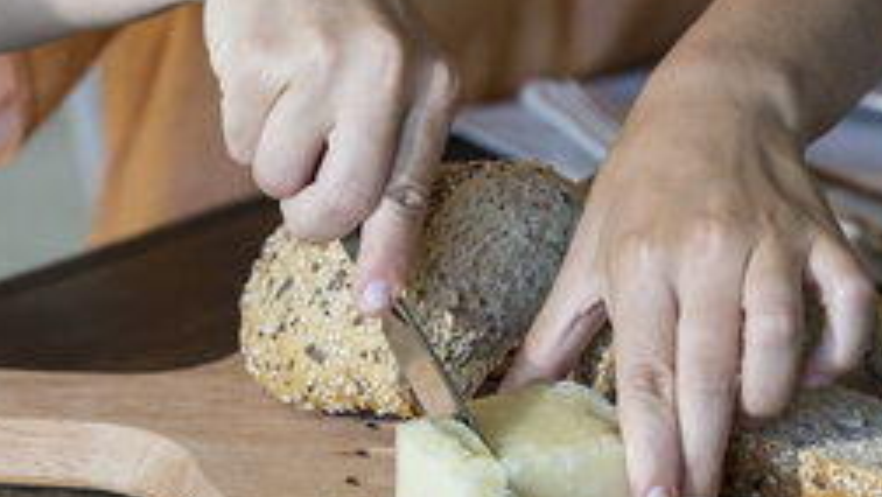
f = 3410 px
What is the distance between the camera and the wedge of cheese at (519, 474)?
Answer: 1.143 m
